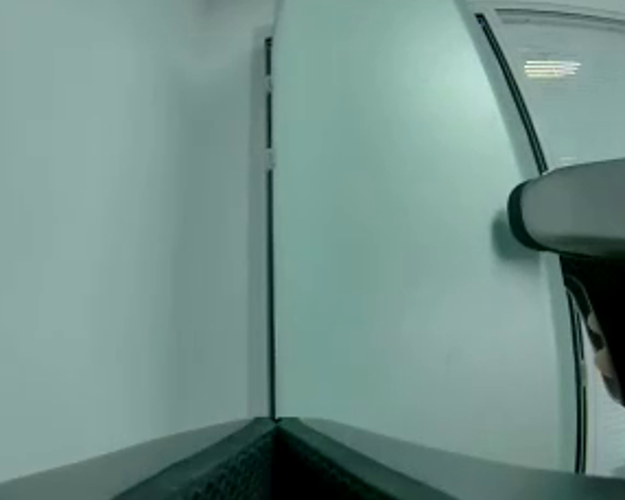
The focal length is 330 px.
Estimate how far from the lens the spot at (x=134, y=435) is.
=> The distance from the camera to the spot at (x=134, y=435) is 67.1 cm.
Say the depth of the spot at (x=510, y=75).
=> Looking through the camera, the spot at (x=510, y=75) is about 106.6 cm away.
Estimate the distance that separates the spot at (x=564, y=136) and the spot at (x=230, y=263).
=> The vector from the spot at (x=564, y=136) to the spot at (x=230, y=263) has a length of 118.9 cm.
